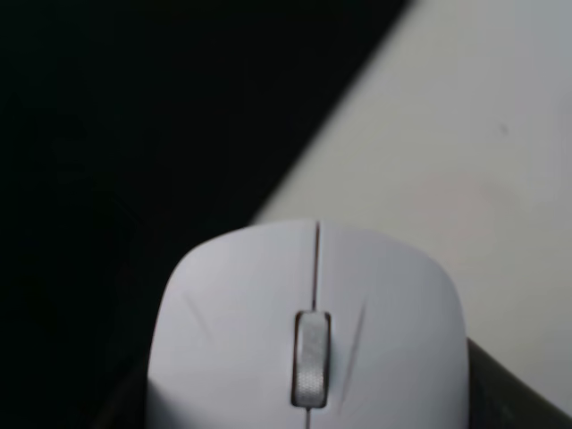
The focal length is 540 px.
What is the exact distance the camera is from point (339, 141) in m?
0.229

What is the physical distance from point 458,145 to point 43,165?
175 mm

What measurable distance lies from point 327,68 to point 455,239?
0.305 ft

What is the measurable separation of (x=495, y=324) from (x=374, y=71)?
12.9 centimetres

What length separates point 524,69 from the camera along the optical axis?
21.7cm

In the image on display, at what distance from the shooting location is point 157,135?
22.9 cm

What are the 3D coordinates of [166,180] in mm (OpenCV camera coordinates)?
(-52, -15, 235)

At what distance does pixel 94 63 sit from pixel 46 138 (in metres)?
0.039

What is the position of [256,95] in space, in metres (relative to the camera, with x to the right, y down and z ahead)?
(-0.013, -0.049, 0.223)

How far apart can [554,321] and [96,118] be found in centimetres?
22.1

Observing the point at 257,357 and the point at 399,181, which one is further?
the point at 399,181

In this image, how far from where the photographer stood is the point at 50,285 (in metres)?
0.253

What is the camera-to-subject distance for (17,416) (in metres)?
0.276

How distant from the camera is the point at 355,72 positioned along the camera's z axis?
22.0cm

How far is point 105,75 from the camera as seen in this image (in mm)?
222

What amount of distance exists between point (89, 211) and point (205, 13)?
0.321 ft

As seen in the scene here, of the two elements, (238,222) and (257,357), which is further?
(238,222)

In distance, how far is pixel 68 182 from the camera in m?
0.236

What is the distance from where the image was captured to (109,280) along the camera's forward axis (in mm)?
251

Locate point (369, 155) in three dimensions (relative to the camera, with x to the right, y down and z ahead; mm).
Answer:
(35, -25, 230)

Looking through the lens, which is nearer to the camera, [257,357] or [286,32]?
[257,357]
